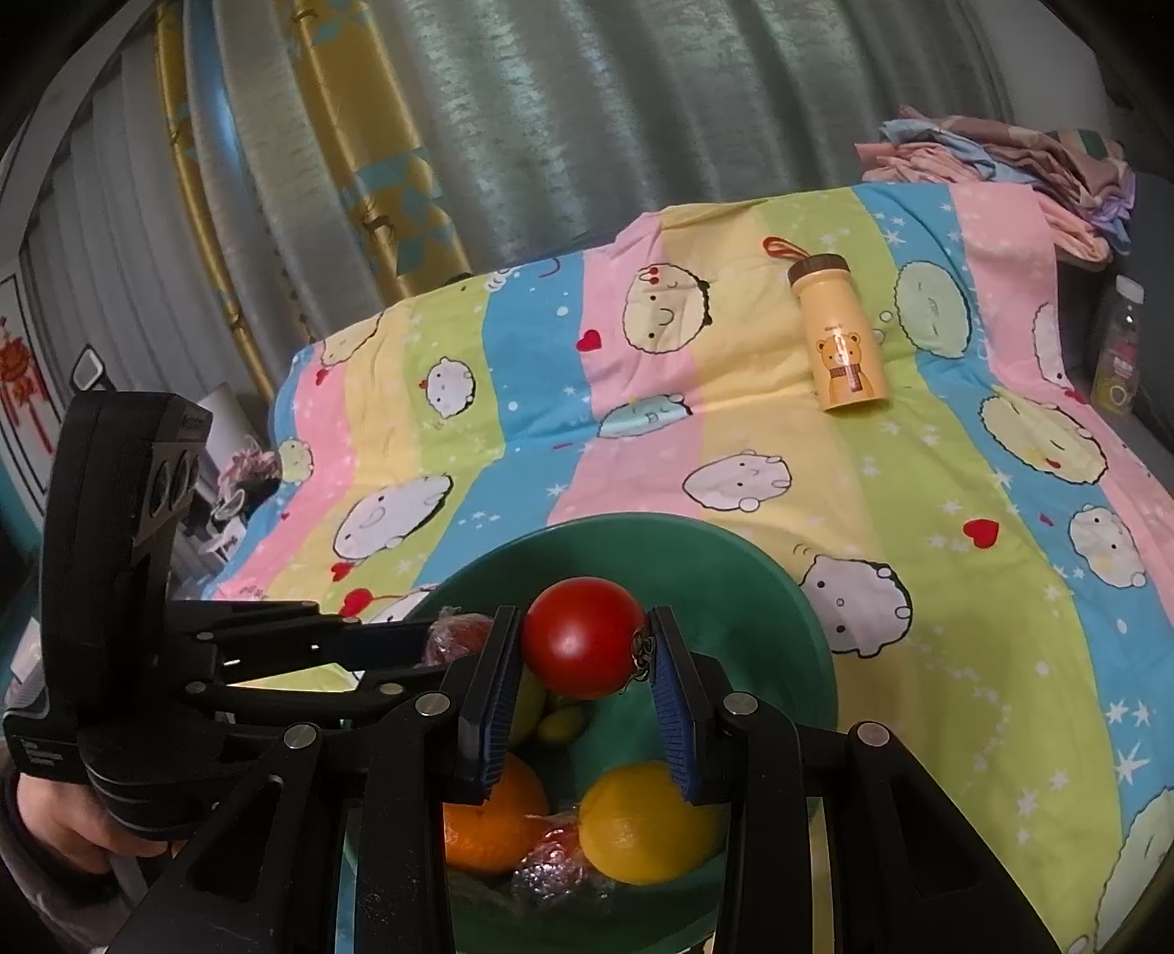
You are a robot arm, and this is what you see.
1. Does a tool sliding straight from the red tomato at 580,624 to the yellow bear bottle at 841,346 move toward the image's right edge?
Yes
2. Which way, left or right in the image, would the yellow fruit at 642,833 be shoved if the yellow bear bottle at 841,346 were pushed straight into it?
Left
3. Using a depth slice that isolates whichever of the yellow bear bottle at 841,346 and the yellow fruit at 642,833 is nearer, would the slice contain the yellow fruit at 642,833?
Yes
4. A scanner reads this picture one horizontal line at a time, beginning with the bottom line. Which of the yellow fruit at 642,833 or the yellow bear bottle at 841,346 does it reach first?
The yellow fruit
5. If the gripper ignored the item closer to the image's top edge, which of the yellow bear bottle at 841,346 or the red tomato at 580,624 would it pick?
The red tomato
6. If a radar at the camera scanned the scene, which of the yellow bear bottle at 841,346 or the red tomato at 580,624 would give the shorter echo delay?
The red tomato
